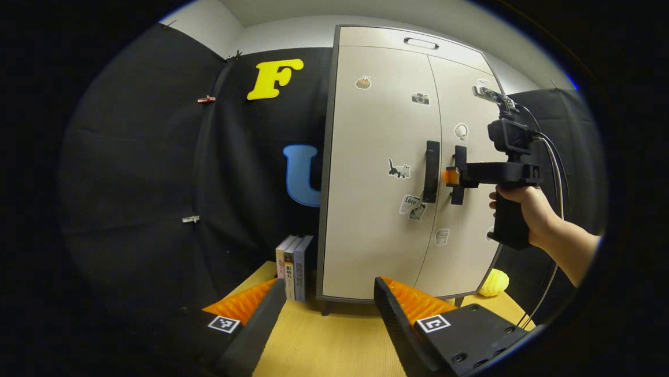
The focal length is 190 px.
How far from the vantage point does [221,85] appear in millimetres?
762

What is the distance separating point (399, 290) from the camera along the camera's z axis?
11.2 centimetres

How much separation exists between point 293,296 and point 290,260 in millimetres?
188

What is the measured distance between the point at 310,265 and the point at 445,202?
0.499m

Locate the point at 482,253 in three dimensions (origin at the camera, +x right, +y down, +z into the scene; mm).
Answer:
(421, 203, 366)

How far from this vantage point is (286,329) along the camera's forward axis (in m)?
0.396

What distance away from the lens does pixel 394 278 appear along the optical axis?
41.0cm

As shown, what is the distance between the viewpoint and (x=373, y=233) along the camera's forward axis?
41.0 cm

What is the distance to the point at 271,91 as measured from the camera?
0.779 metres

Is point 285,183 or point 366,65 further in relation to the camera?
point 285,183

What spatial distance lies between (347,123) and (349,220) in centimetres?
25.3

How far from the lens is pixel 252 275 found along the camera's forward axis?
0.691m

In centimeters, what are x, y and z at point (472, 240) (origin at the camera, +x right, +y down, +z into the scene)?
(36.7, 14.9, 37.1)

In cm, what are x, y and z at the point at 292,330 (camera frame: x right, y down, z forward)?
(-12.5, 49.2, 39.7)

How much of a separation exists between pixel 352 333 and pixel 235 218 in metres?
0.795

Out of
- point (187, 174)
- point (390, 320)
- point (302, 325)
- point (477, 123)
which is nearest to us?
point (390, 320)

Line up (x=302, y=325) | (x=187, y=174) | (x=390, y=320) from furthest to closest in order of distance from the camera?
(x=187, y=174) > (x=302, y=325) > (x=390, y=320)

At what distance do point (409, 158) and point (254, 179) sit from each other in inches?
27.70

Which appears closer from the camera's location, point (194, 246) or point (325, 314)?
point (325, 314)

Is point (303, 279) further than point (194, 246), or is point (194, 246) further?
point (194, 246)

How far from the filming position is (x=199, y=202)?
780 millimetres

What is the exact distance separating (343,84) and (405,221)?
401 millimetres

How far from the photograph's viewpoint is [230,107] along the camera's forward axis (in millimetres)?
784
